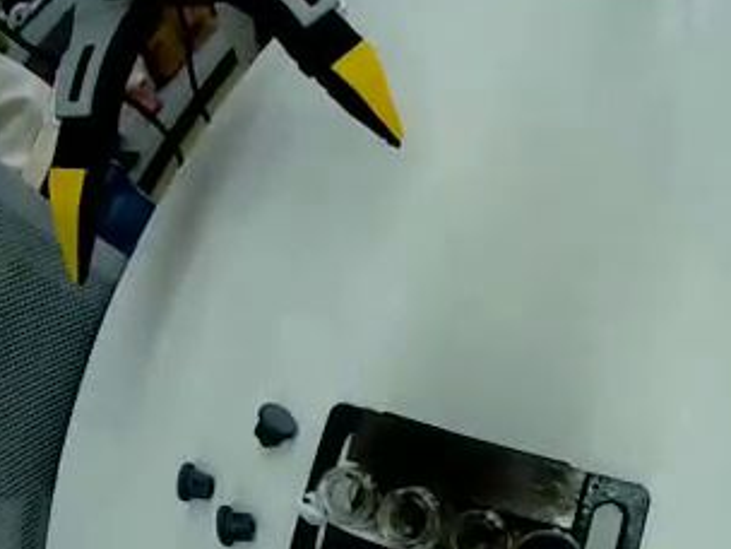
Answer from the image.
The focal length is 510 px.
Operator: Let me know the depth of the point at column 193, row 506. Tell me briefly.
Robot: About 0.228 metres from the camera.
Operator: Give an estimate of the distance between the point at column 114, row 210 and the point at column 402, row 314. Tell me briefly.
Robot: 0.278 metres
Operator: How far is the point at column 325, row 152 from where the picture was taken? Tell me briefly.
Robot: Close to 0.296 metres.
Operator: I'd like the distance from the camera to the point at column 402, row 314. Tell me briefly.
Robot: Roughly 0.233 metres from the viewpoint.
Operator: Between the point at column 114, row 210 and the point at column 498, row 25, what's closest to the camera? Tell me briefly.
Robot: Going with the point at column 498, row 25.
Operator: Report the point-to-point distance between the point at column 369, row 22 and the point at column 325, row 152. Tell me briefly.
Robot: Just about 0.127 metres.
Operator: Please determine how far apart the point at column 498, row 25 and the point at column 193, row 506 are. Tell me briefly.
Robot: About 0.338 metres apart.
